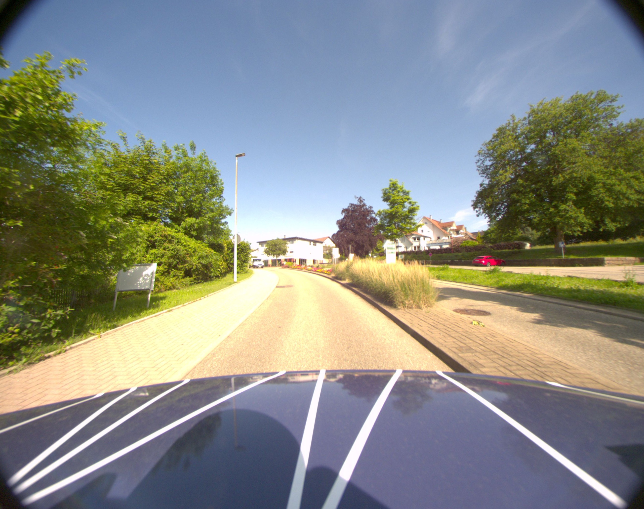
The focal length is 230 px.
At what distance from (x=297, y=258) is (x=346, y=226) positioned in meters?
19.2

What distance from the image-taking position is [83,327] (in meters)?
5.21

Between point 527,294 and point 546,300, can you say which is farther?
point 527,294

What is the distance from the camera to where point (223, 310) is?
23.5 ft

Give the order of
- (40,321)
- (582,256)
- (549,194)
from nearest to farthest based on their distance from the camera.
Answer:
(40,321) < (582,256) < (549,194)

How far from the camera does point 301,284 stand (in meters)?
13.7

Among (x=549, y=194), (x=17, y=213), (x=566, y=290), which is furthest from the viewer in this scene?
(x=549, y=194)

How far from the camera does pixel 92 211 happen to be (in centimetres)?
472

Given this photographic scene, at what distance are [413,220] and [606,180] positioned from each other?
19.0 meters

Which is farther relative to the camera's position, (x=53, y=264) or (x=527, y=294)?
(x=527, y=294)

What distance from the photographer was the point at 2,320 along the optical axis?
3147 mm

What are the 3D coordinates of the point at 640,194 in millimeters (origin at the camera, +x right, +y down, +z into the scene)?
(34753, -6853, 24811)

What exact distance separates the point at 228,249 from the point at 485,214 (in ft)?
111

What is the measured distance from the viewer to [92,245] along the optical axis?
5.38 meters

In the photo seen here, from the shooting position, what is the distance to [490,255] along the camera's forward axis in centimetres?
3637

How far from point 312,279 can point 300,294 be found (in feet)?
24.5

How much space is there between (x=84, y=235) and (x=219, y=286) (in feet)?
24.7

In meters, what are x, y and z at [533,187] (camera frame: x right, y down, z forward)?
(24.88, -8.25, 26.83)

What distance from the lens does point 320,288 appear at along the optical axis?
39.3 feet

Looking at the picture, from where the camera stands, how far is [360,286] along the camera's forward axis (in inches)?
381

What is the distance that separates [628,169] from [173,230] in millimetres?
40143

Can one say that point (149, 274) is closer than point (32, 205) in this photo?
No

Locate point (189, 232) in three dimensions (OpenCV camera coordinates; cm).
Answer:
(-755, -139, 1274)
